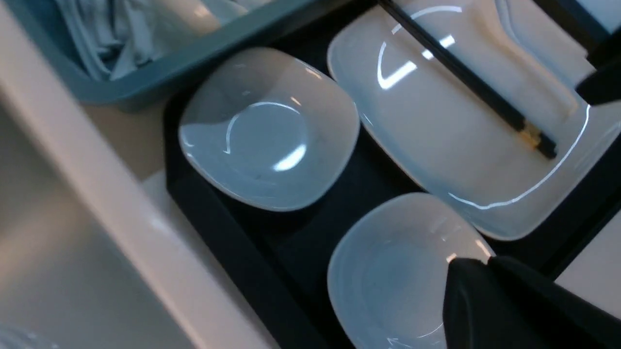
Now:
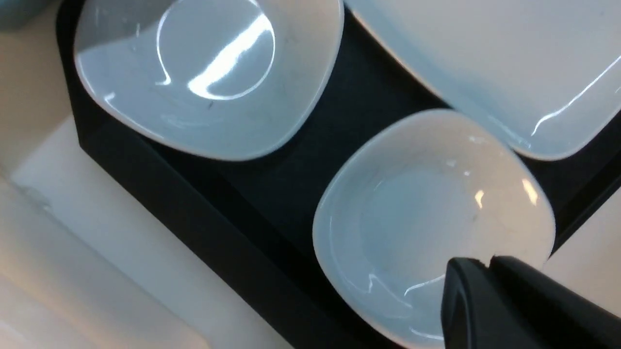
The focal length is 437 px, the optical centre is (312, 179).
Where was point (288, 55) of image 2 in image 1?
[317, 149]
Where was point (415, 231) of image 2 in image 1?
[404, 292]
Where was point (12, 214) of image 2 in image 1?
[93, 238]
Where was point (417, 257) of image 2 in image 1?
[406, 315]
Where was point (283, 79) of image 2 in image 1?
[312, 164]
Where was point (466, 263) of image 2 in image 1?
on the gripper
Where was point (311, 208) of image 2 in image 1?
[323, 263]
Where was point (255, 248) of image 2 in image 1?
[280, 281]
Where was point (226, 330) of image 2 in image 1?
out of view
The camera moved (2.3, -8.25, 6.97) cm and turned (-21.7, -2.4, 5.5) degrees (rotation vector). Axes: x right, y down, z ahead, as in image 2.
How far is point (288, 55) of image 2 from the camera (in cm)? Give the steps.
Same point in image 1: (317, 149)
Lens distortion: small
Without the rotation = (317, 149) rotated by (21.7, 2.4, -5.5) degrees = (325, -32)
Parallax in y = -32 - 55 = -87 px
Pixels from centre = -32 - 179 = -211 px
Depth = (focal length * move down - pixels from centre * move ahead) / parallax = (437 * (-8.25) - (-211) * 6.97) / (-87) = (-3605.25 - (-1470.67)) / (-87) = -2134.58 / (-87) = 24.5 cm
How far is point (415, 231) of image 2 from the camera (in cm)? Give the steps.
Same point in image 1: (404, 292)
Lens distortion: small
Without the rotation = (404, 292) rotated by (21.7, 2.4, -5.5) degrees = (424, 114)
Parallax in y = 114 - 231 = -117 px
Pixels from centre = 114 - 179 = -65 px
Depth = (focal length * move down - pixels from centre * move ahead) / parallax = (437 * (-8.25) - (-65) * 6.97) / (-117) = (-3605.25 - (-453.05)) / (-117) = -3152.2 / (-117) = 26.9 cm
